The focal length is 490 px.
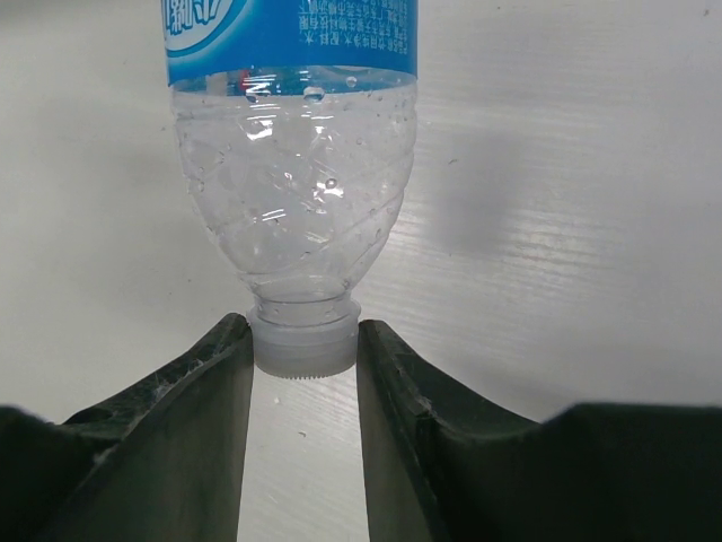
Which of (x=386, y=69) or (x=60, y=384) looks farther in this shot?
(x=60, y=384)

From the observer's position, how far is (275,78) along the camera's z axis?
9.8cm

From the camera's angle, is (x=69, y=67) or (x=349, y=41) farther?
(x=69, y=67)

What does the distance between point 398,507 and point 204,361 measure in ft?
0.16

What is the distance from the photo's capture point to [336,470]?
257mm

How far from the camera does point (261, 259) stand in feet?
0.38

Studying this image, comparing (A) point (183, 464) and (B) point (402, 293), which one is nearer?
(A) point (183, 464)

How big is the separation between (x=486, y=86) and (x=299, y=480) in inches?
8.97

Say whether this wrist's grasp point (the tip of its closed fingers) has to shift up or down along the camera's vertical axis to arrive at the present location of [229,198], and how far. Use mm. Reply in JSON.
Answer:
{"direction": "up", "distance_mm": 34}

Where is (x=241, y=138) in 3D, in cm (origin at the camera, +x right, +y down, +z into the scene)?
(-2.6, -2.9, 10.3)

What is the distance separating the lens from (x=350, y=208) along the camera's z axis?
0.11m

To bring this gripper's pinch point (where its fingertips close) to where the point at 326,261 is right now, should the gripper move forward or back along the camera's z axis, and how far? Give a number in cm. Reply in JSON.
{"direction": "back", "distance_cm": 3.2}

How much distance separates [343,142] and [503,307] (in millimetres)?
155

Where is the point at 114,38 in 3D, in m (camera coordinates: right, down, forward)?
(-0.186, -0.176, 0.348)

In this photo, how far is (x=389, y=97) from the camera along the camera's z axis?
109mm

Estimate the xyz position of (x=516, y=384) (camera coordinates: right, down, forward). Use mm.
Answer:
(70, 52, 231)

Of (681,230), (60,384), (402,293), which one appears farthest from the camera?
(60,384)

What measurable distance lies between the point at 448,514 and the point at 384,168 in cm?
7.4

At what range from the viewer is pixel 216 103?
4.03 inches

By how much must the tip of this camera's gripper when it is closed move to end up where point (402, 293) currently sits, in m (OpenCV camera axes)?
(0.038, -0.006, 0.105)

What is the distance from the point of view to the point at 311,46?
9.7cm

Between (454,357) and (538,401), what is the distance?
0.04m

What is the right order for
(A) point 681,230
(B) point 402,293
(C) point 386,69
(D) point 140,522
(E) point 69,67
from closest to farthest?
1. (D) point 140,522
2. (C) point 386,69
3. (A) point 681,230
4. (B) point 402,293
5. (E) point 69,67

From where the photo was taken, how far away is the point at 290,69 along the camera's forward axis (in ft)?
0.32

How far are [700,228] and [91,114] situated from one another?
383 mm

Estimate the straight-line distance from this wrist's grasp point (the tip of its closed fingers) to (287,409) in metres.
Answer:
0.14

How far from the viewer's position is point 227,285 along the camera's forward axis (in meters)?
0.29
